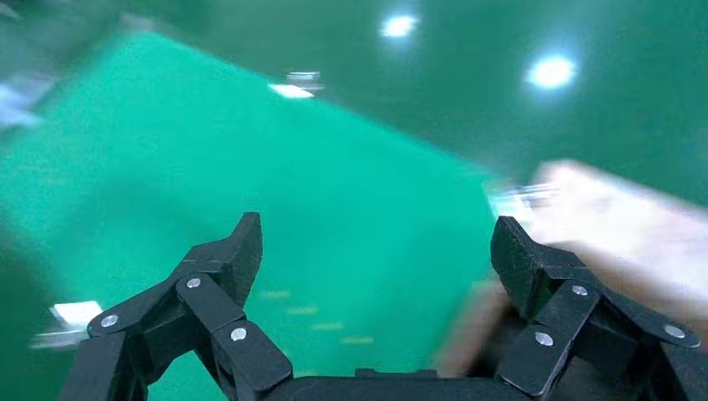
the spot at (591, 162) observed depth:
52.9cm
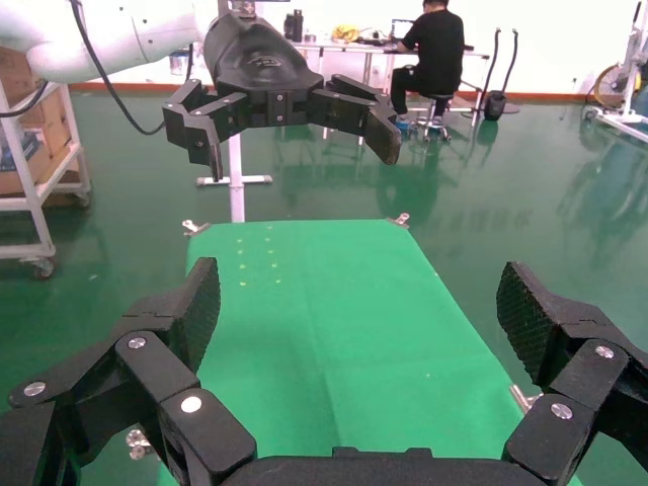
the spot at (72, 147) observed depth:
336.6cm
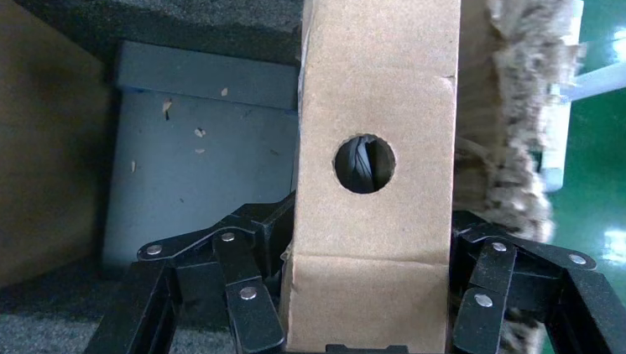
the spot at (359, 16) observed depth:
11.4cm
